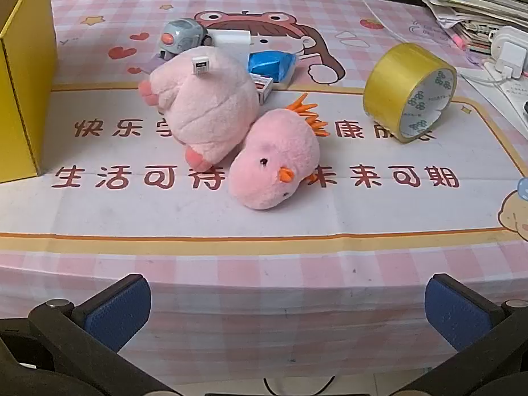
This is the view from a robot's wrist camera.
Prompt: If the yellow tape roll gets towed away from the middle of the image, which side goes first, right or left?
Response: Right.

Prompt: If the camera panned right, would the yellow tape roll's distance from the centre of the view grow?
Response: No.

